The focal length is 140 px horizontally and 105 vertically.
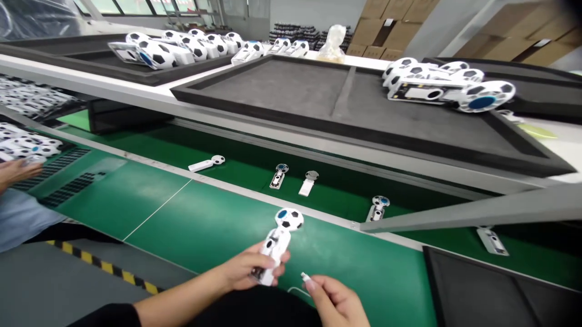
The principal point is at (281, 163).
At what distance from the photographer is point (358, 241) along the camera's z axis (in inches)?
21.44

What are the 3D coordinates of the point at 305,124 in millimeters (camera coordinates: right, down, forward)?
(36, -79, 216)

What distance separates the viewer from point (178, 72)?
0.314 meters

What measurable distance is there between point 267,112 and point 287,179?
1.904 ft

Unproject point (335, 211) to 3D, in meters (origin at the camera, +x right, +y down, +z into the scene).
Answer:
(0.239, 0.280, 0.638)

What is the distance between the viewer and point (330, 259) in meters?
0.513

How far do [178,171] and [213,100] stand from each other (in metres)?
0.666

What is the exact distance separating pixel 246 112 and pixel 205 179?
24.06 inches

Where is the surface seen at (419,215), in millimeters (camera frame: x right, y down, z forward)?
(340, 168, 352)

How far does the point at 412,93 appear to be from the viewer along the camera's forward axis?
28.2cm

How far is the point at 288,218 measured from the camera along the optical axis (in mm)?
319

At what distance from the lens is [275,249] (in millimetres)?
276

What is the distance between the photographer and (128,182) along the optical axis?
2.250 ft

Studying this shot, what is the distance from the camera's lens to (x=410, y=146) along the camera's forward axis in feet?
0.633

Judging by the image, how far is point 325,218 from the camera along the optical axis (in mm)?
596
